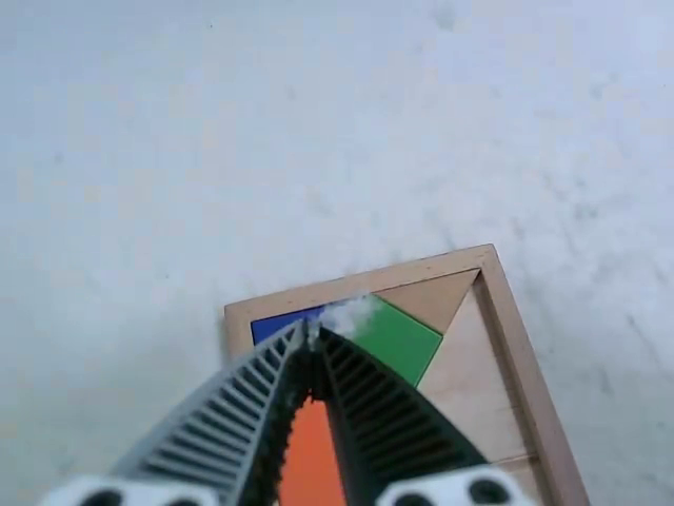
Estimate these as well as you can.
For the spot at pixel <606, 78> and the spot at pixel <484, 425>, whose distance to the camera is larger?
The spot at pixel <606, 78>

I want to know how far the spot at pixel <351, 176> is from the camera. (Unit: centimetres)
21.1 cm

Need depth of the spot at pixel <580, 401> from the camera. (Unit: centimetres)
17.8 cm

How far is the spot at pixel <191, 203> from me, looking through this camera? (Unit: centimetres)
20.8 cm

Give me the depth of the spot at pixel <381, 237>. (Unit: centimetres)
20.0 cm

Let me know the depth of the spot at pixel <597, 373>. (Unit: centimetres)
18.1 cm

